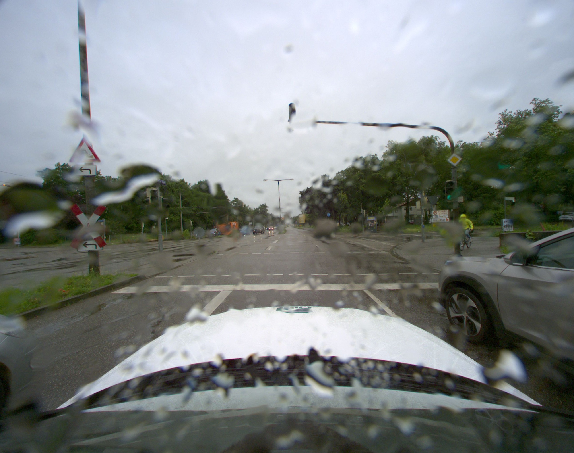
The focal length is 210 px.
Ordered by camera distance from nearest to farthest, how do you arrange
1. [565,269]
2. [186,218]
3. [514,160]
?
1. [565,269]
2. [514,160]
3. [186,218]

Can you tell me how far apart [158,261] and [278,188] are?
3100 centimetres

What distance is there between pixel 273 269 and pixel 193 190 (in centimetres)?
7251

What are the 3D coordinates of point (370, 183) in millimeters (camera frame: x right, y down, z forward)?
(14851, -7677, 40008)

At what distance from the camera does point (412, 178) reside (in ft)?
136

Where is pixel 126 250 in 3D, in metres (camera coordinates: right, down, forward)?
(-5.09, 0.76, 6.66)

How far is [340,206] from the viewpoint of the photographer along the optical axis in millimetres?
37800

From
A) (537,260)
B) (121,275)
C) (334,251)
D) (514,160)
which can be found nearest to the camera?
(537,260)

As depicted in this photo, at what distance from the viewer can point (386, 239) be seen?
18.6 m

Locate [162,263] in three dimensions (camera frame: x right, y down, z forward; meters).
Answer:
(-5.53, 1.63, 9.25)

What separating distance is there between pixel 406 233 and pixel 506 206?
59.1ft

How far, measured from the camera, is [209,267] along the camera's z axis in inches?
320

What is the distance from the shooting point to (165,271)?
767cm

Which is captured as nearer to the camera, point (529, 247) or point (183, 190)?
point (529, 247)

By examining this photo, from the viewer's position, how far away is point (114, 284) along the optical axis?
6313mm

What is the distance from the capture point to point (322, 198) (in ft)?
161

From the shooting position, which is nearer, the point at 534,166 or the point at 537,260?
the point at 537,260

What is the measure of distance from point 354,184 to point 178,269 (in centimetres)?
3890

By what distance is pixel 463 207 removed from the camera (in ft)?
108

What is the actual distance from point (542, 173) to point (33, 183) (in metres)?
52.8

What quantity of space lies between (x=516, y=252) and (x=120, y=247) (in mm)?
8728

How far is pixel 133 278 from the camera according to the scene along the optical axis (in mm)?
6343

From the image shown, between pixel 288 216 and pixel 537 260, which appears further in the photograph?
pixel 288 216
